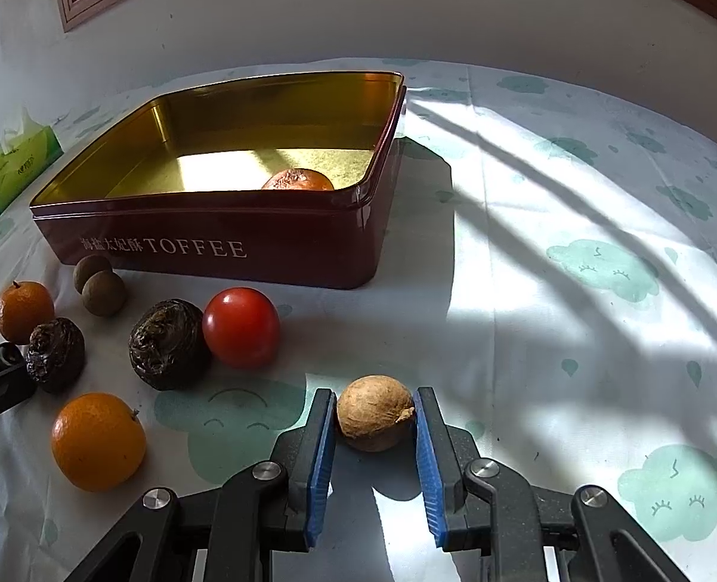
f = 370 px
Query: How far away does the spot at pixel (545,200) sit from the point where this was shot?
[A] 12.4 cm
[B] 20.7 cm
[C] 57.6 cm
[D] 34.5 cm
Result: [B] 20.7 cm
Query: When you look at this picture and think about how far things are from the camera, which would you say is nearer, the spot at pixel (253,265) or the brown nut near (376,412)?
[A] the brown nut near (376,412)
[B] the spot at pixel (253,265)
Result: [A] the brown nut near (376,412)
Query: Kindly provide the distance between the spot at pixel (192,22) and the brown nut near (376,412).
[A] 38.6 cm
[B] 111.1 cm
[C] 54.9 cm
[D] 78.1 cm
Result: [D] 78.1 cm
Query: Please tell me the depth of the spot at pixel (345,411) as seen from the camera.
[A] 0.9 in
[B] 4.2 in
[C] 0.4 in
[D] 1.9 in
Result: [B] 4.2 in
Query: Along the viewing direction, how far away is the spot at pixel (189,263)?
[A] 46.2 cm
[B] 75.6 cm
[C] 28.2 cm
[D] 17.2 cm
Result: [D] 17.2 cm
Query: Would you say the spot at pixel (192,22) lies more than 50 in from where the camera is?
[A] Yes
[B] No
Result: [B] No
